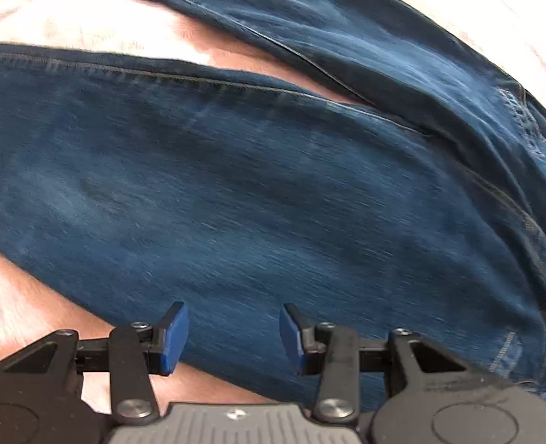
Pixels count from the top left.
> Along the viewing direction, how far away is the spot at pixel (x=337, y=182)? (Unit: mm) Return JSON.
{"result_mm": 229}
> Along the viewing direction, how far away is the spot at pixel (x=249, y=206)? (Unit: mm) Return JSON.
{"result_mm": 216}
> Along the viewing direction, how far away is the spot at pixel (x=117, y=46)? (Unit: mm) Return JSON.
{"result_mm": 243}
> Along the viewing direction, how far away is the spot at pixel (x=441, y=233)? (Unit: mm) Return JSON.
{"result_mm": 233}
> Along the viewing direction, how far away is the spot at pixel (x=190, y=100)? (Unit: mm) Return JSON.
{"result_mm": 226}
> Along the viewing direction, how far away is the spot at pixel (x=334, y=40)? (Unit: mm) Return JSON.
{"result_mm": 287}
